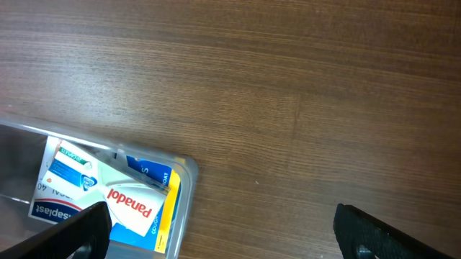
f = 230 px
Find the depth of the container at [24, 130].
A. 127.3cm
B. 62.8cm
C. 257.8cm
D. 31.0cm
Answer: D
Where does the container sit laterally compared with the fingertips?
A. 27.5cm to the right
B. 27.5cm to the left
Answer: B
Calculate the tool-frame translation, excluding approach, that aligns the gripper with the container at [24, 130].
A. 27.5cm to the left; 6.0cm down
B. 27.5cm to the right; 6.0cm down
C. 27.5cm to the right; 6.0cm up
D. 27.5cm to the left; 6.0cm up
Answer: A
